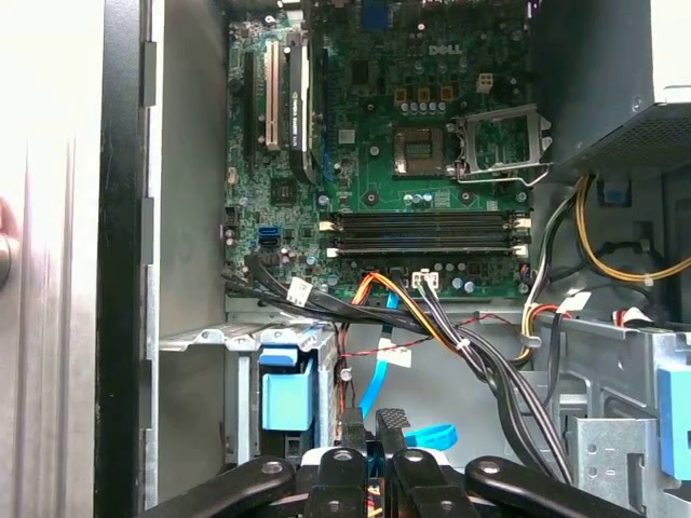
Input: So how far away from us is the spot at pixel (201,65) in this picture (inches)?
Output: 12.0 inches
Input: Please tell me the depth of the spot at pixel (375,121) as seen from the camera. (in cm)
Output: 34.7 centimetres
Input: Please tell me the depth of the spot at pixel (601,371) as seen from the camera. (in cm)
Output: 23.1 centimetres
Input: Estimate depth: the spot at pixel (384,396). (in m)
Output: 0.354 metres
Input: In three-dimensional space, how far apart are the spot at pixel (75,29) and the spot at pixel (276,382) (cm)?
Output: 39.8 centimetres
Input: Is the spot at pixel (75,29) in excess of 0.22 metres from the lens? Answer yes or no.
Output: Yes
